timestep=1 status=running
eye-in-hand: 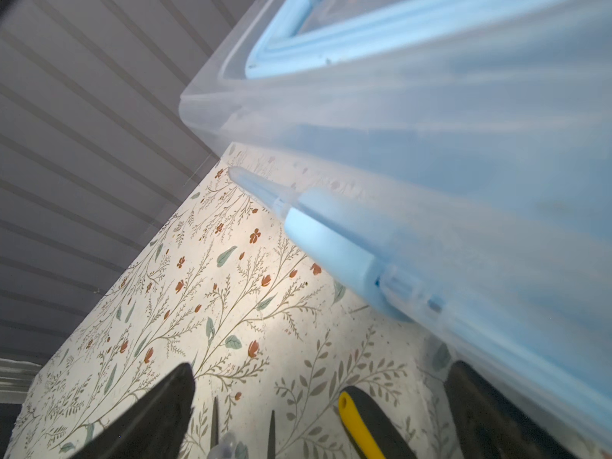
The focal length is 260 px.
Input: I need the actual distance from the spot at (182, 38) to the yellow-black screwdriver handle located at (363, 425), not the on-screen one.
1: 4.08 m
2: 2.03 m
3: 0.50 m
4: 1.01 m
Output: 3
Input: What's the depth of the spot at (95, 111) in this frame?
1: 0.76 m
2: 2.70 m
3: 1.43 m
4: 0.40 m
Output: 4
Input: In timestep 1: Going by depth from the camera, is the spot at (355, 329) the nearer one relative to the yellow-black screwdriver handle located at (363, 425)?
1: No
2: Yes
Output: 1
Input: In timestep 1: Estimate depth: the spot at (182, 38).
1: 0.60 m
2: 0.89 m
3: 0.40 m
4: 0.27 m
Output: 3
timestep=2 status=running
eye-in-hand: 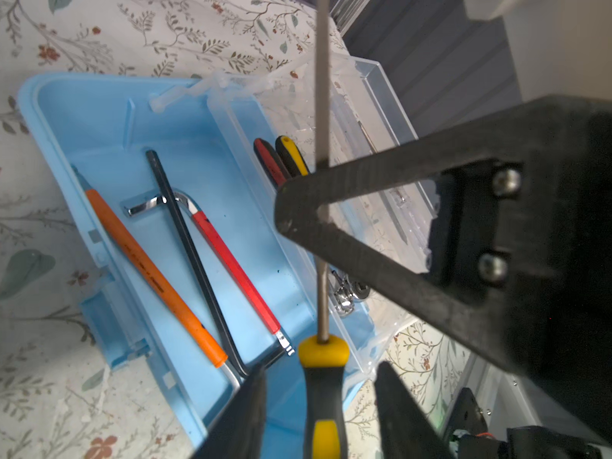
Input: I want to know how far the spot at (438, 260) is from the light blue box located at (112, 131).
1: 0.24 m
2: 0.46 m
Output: 1
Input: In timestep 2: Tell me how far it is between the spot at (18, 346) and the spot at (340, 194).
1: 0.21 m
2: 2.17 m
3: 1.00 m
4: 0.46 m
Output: 1
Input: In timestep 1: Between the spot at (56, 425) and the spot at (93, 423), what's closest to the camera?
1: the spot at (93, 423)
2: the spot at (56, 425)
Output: 1
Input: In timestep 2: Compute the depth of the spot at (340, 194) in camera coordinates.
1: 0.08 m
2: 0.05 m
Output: 1
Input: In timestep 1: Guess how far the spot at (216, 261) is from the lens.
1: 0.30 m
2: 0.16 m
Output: 1
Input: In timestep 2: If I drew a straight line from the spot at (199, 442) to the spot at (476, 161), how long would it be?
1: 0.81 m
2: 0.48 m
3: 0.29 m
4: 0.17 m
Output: 4
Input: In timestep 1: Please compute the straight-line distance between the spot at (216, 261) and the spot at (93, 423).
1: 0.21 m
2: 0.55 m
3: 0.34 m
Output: 1
